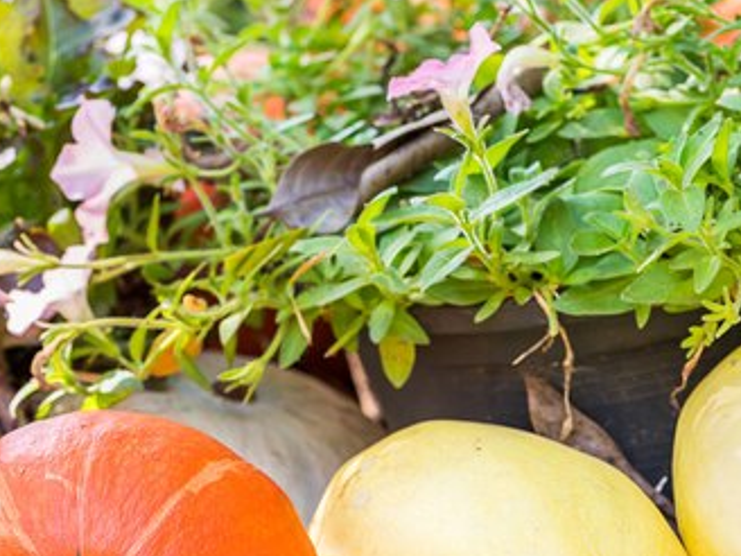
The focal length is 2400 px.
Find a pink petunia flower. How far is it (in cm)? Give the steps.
Position in the image: (100, 168)
Endpoints: (98, 245), (100, 102)
Apparent span = √((100 - 98)² + (245 - 102)²) = 143 px
Real span ≈ 7.1 cm
Distance = focal length · real span / apparent span = 2400 · 7.1 / 143 = 119.2 cm
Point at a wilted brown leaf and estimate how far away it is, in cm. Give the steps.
Position in the image: (369, 166)
Endpoints: (272, 213), (543, 75)
Apparent span = √((543 - 272)² + (213 - 75)²) = 304 px
Real span ≈ 14.9 cm
Distance = focal length · real span / apparent span = 2400 · 14.9 / 304 = 117.6 cm
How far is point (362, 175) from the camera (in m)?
1.180
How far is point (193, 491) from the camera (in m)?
1.058
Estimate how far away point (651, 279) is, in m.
1.083
